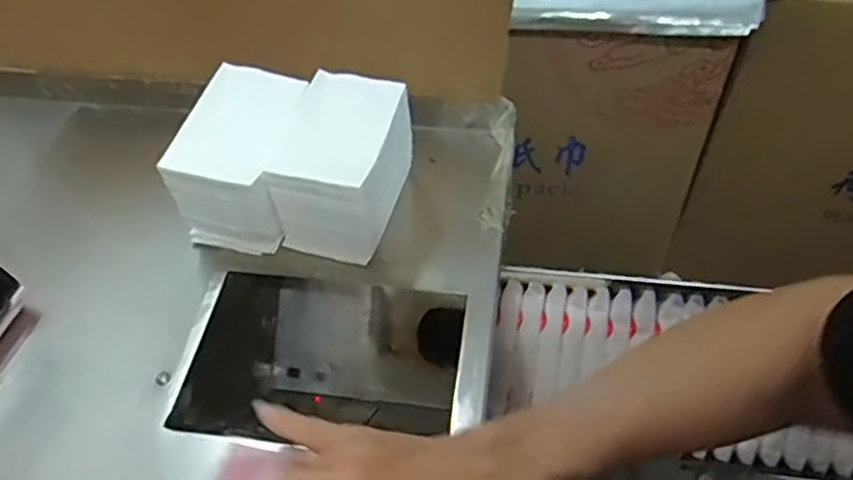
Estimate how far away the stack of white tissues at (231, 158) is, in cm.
47.0
